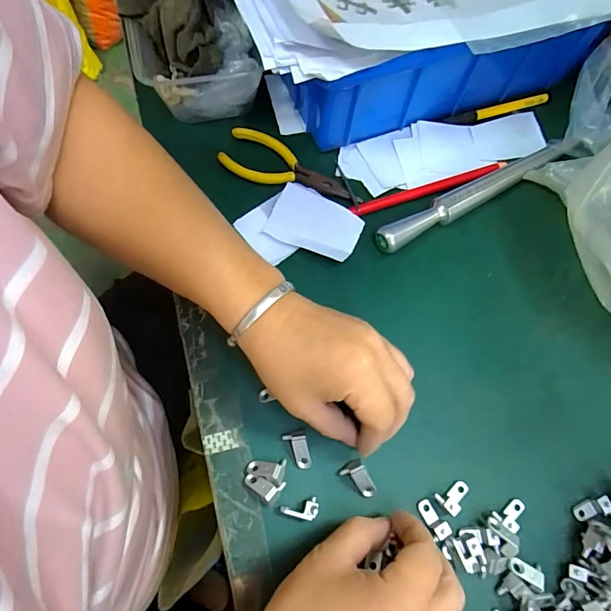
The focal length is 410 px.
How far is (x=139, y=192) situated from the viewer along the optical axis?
240 millimetres

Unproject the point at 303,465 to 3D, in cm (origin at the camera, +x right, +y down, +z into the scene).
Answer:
(-0.2, 10.8, 27.6)

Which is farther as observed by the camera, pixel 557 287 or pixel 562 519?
pixel 557 287

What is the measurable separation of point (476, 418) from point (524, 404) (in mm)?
39

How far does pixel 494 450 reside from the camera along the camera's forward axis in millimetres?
292

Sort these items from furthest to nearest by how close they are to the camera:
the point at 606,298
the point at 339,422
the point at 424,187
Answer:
1. the point at 424,187
2. the point at 606,298
3. the point at 339,422

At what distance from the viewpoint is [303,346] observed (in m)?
0.230

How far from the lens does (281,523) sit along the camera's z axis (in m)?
0.265

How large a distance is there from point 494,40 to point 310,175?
0.164m

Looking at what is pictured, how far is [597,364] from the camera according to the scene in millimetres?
318

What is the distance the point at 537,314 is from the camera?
1.078ft

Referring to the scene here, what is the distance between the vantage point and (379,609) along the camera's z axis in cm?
18.7

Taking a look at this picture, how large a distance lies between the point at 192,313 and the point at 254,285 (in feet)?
0.298

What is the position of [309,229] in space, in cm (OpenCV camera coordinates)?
(0.3, -6.2, 33.7)

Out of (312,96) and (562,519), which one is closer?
(562,519)

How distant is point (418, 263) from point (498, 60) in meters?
0.187

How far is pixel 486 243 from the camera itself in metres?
0.348

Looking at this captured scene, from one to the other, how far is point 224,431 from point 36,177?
7.39 inches

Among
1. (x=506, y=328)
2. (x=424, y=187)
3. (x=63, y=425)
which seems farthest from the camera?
(x=424, y=187)

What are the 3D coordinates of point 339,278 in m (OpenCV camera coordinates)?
(0.028, -0.022, 0.331)

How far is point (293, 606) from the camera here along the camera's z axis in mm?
200

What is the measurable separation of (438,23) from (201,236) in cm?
23.0

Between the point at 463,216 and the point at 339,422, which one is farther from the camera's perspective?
the point at 463,216
